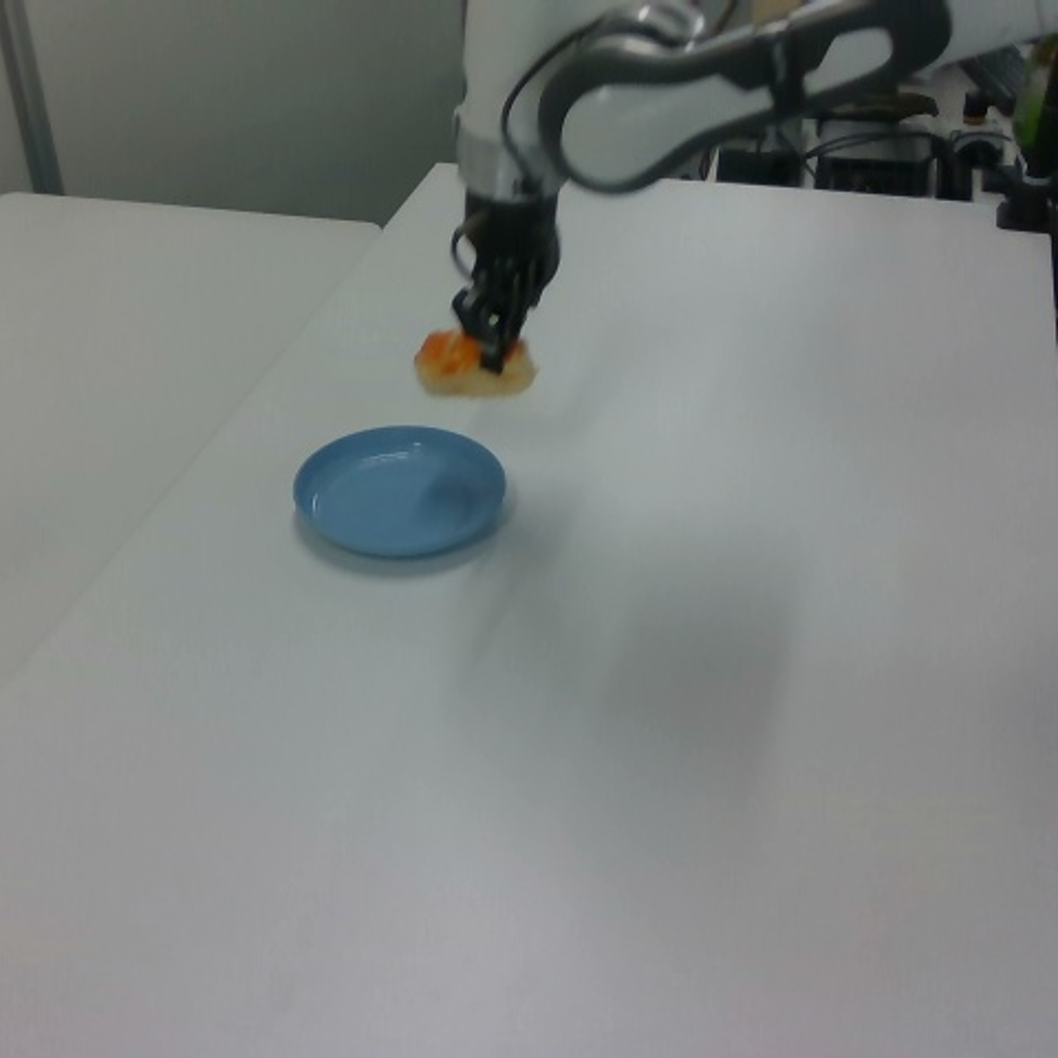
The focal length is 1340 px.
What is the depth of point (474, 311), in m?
1.086
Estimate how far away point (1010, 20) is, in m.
0.820
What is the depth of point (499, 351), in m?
1.160
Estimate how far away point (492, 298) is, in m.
1.113
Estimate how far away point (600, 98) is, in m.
0.871
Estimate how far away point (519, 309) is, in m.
1.156
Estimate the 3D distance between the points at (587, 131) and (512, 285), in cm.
23.2
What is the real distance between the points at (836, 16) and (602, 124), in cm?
15.1
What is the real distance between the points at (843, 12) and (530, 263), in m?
0.349
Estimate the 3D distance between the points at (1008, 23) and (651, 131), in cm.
21.9
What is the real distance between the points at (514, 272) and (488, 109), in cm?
14.9
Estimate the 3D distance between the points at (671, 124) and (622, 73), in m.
0.045
